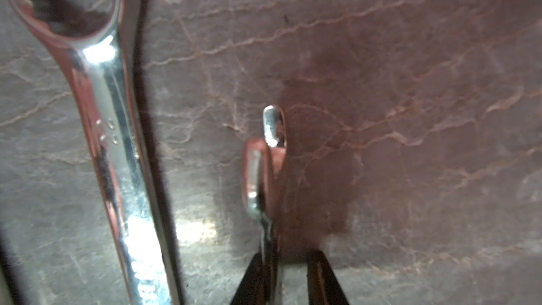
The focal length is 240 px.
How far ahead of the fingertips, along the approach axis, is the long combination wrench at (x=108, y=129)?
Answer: 1.0 cm
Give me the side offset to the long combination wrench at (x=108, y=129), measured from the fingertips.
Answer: left: 6.1 cm
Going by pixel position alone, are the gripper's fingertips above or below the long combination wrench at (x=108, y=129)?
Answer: below
